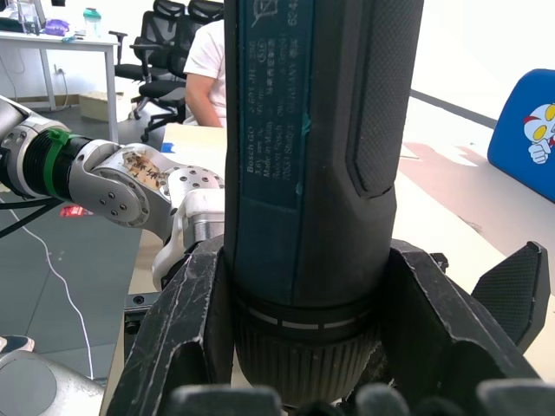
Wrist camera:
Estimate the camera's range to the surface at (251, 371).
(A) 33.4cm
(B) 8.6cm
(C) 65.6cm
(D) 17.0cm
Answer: (B)
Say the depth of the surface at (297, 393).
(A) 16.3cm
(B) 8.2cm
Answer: (B)
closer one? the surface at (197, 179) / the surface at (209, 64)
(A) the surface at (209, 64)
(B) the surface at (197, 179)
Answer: (B)
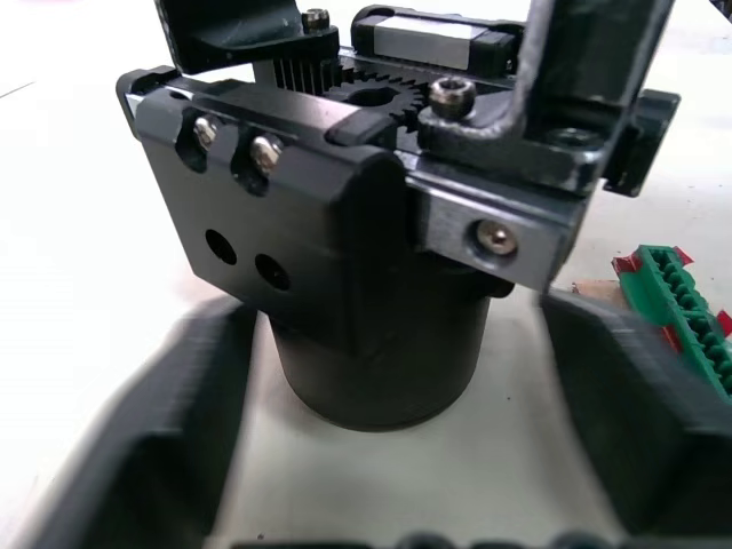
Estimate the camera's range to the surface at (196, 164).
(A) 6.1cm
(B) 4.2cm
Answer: (A)
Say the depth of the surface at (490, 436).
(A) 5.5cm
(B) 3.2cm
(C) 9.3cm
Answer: (C)
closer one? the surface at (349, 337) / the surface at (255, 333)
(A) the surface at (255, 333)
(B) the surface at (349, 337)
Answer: (B)
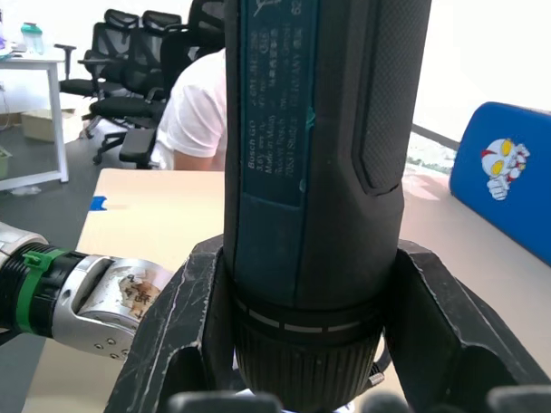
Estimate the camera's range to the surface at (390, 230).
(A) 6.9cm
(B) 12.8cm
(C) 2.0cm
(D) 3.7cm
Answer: (A)
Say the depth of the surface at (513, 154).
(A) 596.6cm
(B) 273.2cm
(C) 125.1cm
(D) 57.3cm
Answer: (D)
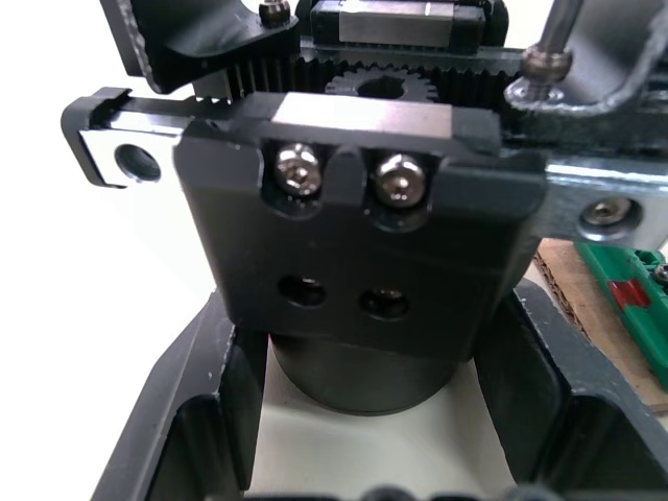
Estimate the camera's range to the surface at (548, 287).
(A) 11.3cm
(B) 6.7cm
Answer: (A)
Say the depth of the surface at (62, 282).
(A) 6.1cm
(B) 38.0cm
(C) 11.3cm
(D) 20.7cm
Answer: (C)
